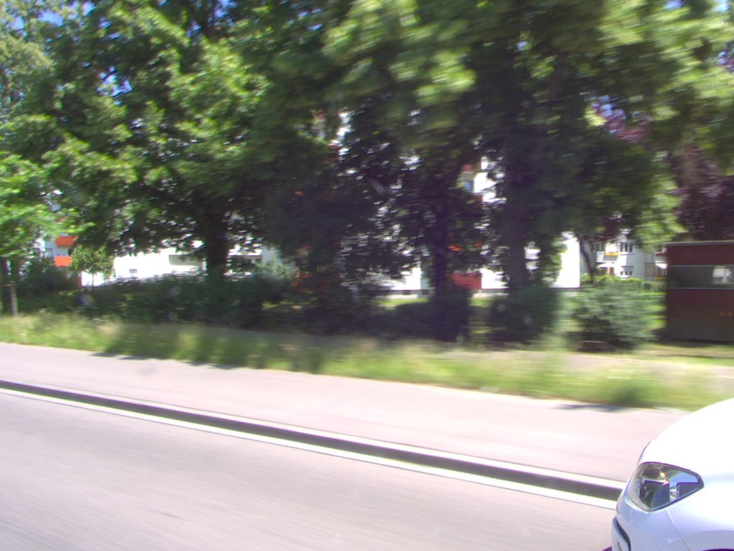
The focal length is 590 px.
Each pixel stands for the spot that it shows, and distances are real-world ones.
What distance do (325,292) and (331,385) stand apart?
653 cm

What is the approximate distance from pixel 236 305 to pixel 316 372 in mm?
8247

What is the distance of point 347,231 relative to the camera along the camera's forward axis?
1374 centimetres

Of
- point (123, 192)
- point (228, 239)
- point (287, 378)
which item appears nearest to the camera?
point (287, 378)

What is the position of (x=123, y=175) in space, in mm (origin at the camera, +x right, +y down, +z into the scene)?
(-7201, -2886, 18680)

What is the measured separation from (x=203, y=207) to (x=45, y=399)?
1298cm

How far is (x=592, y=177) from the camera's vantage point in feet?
44.8

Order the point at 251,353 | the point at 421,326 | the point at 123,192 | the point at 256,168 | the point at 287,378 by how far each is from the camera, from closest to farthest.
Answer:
the point at 287,378 → the point at 251,353 → the point at 421,326 → the point at 256,168 → the point at 123,192

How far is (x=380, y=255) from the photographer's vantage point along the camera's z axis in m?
15.1

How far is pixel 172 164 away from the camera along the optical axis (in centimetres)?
1932

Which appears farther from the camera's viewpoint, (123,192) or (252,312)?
(123,192)

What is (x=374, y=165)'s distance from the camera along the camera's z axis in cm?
2420

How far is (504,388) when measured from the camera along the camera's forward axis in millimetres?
7231

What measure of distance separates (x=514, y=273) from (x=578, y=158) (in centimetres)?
333

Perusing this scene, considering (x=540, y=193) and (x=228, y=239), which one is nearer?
(x=540, y=193)

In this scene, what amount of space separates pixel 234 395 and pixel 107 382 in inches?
94.9

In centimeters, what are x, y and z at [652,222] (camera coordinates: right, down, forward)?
(776, -138, 1513)

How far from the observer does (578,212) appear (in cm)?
1369

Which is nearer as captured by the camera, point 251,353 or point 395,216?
point 251,353

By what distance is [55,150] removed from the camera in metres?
20.6

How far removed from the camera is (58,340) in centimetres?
1389

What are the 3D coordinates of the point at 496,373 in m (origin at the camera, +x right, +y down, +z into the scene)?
(1.69, 1.23, 7.44)

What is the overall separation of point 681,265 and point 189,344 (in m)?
10.9
